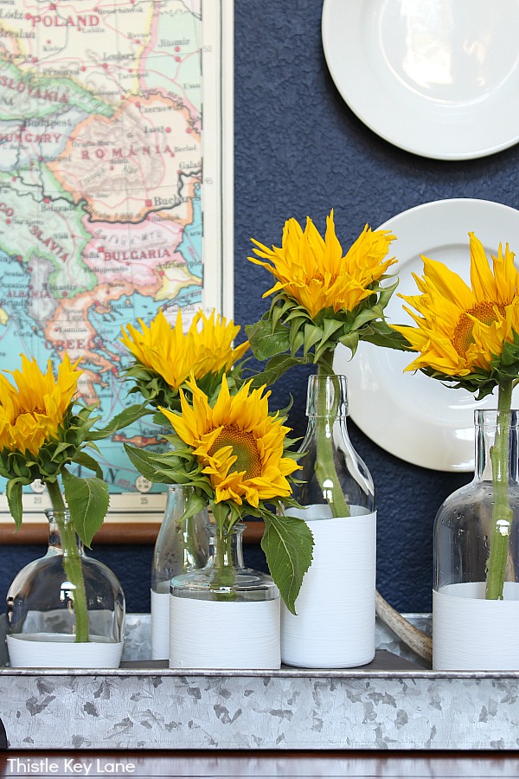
From end to end, how long is the stem visible through glass located at <499, 496>?
1. 20.6 centimeters
2. 43.8 centimeters
3. 9.6 centimeters
4. 93.4 centimeters

1

From end to end, how long is the yellow sunflower located at <324, 265>?
1. 19.7 centimeters
2. 41.1 centimeters
3. 13.6 centimeters
4. 28.5 centimeters

3

From end to end, how long is the glass vase located at <336, 540>?
1. 43.6 centimeters
2. 27.8 centimeters
3. 17.7 centimeters
4. 11.3 centimeters

2

From this photo, how wide is the stem visible through glass located at <499, 496>?
1. 2.6 centimeters
2. 1.3 centimeters
3. 5.2 centimeters

2

